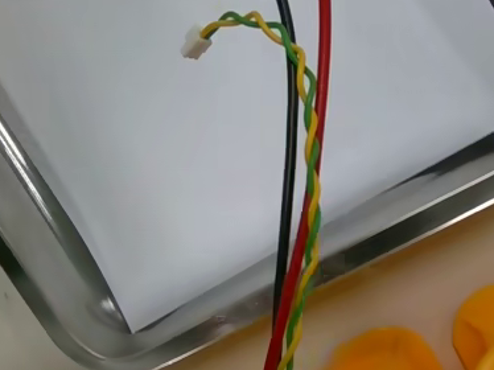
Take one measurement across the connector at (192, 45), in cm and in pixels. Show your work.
Physical span: about 1.2 cm
Edge pixels: (182, 56), (201, 37)
Span in pixels = sqrt((201 - 182)^2 + (56 - 37)^2) = 27 px
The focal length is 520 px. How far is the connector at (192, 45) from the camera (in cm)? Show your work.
Distance = focal length * physical span / span in pixels = 520 * 1.2 / 27 = 23.1 cm
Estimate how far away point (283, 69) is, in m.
0.225
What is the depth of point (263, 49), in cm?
22.4
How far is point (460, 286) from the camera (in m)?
0.242
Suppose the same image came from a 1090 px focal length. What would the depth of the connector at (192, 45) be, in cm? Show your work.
Distance = focal length * physical span / span in pixels = 1090 * 1.2 / 27 = 48.4 cm
